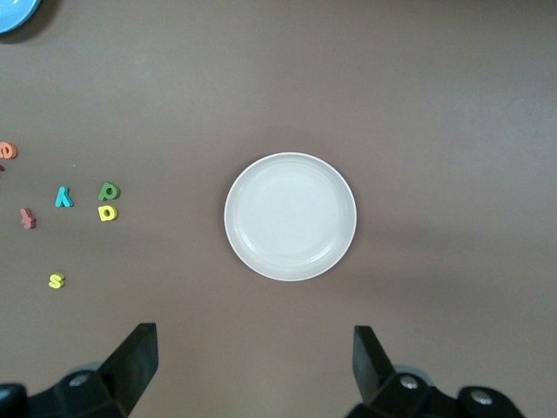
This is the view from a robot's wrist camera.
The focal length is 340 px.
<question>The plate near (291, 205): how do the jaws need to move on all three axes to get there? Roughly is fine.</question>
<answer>That's 3 cm right, 3 cm up and 36 cm forward.</answer>
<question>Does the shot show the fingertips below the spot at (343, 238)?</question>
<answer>Yes.</answer>
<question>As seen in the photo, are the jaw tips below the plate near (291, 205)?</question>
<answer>Yes.</answer>
